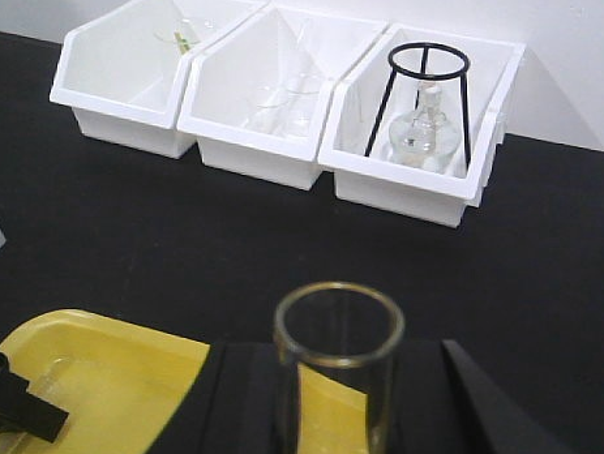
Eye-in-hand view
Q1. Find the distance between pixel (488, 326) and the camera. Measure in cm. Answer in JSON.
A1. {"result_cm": 53.0}

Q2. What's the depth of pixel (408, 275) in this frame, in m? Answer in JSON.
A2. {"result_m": 0.580}

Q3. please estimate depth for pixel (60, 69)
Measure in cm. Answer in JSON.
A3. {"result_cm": 72.6}

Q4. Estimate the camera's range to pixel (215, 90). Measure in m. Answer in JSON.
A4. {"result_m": 0.706}

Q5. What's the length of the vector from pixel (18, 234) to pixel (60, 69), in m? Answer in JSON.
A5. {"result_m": 0.203}

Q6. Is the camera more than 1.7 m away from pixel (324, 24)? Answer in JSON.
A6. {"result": false}

